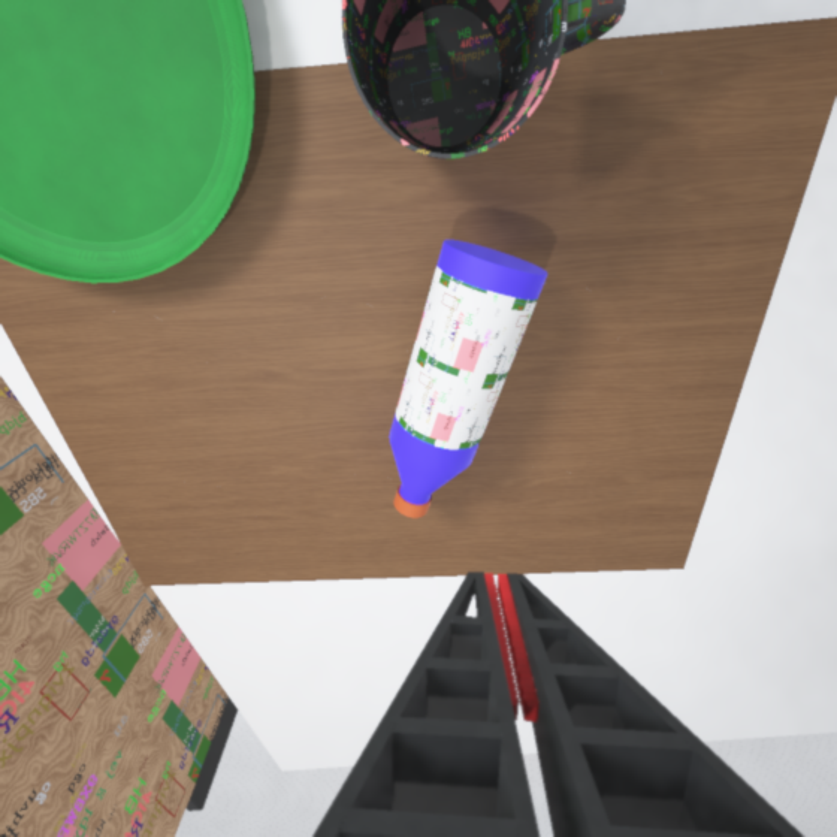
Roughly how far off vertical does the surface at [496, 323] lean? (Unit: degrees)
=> 76 deg
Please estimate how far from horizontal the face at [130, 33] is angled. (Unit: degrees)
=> 0 deg
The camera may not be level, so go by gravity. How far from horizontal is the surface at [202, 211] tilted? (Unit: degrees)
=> 27 deg
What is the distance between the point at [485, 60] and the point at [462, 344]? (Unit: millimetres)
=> 161 millimeters
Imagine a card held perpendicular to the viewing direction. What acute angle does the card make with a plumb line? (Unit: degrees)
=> 61 deg
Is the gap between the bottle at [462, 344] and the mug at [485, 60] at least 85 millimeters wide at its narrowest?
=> no
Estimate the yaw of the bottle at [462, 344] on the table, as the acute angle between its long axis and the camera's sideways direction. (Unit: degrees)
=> 75 deg
